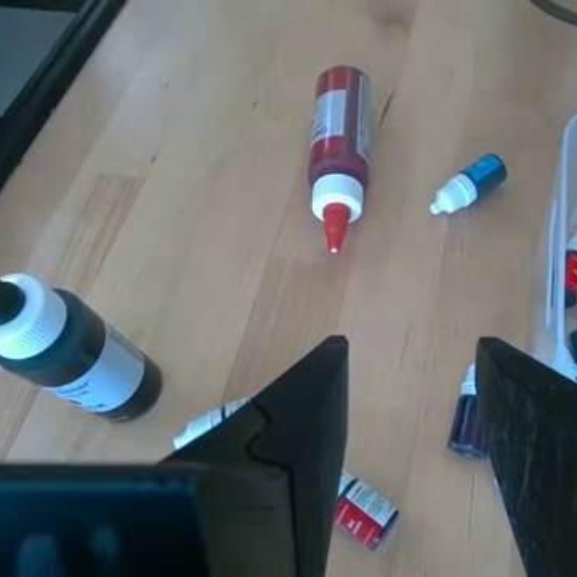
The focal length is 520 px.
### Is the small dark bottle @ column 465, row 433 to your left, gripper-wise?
No

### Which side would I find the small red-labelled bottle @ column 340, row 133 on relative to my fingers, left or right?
left

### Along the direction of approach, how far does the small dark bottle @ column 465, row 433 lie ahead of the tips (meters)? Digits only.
0.091

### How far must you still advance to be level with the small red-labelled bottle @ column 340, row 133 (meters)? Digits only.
0.202

